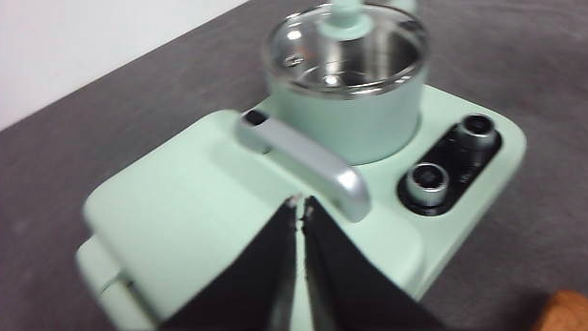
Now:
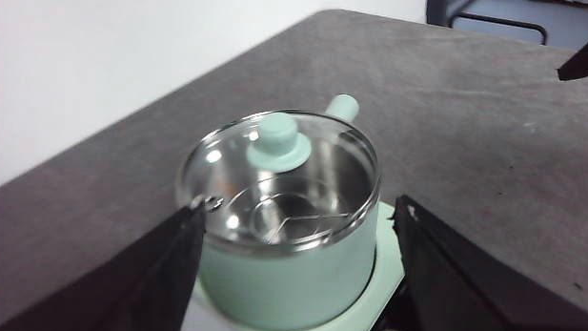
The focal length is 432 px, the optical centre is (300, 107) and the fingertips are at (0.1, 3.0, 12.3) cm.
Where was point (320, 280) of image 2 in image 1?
[374, 123]
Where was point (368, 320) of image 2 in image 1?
[412, 160]
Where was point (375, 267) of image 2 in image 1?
[420, 128]
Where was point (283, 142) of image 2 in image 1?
[351, 15]
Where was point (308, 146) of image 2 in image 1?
[370, 24]
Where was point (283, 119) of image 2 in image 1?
out of view
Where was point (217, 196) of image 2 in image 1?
[296, 57]
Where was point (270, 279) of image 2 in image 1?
[336, 118]
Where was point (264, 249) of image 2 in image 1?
[332, 92]
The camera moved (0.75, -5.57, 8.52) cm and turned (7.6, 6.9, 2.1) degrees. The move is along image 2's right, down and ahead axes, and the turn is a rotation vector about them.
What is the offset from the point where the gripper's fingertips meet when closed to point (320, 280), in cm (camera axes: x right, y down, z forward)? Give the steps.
Match in image 1: (374, 123)
Lens distortion: small
Corrected for the turn = (374, 123) rotated by (-7.6, -6.9, -2.1) degrees = (323, 179)
Parallax in y = 179 - 280 = -101 px
Pixels from centre = 179 - 107 = 72 px
Depth = (focal length × move down - pixels from centre × move ahead) / parallax = (432 × (-5.57) - 72 × 8.52) / (-101) = (-2406.24 - 613.44) / (-101) = -3019.68 / (-101) = 29.9 cm
Right of the camera = (x - centre x) × depth / focal length = (320 - 300) × 29.9 / 432 = 1.4 cm
Down from the camera = (y - centre y) × depth / focal length = (280 - 107) × 29.9 / 432 = 12.0 cm
From the fingertips = (right, down, depth) - fingertips = (1.4, 12.0, 29.9) - (0.1, 3.0, 12.3) = (1.3, 9.0, 17.6) cm
Between the fingers? no
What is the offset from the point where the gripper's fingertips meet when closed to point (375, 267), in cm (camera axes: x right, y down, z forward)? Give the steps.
Match in image 1: (420, 128)
Lens distortion: small
Corrected for the turn = (420, 128) rotated by (-7.6, -6.9, -2.1) degrees = (368, 181)
Parallax in y = 181 - 267 = -86 px
Pixels from centre = 181 - 107 = 74 px
Depth = (focal length × move down - pixels from centre × move ahead) / parallax = (432 × (-5.57) - 74 × 8.52) / (-86) = (-2406.24 - 630.48) / (-86) = -3036.72 / (-86) = 35.3 cm
Right of the camera = (x - centre x) × depth / focal length = (375 - 300) × 35.3 / 432 = 6.1 cm
Down from the camera = (y - centre y) × depth / focal length = (267 - 107) × 35.3 / 432 = 13.1 cm
From the fingertips = (right, down, depth) - fingertips = (6.1, 13.1, 35.3) - (0.1, 3.0, 12.3) = (6.0, 10.1, 23.0) cm
Between the fingers? no
